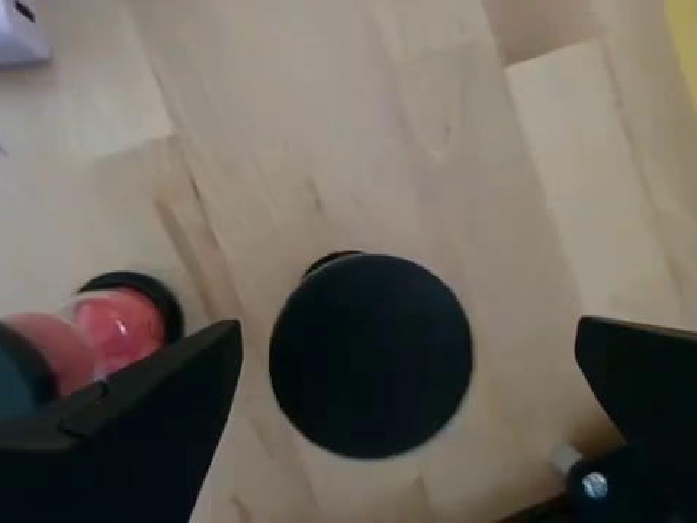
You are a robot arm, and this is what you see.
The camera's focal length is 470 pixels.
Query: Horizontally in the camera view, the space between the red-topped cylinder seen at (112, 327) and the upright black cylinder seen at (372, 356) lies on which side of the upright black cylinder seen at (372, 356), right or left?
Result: left
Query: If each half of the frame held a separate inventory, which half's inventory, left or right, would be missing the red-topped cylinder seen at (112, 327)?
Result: right
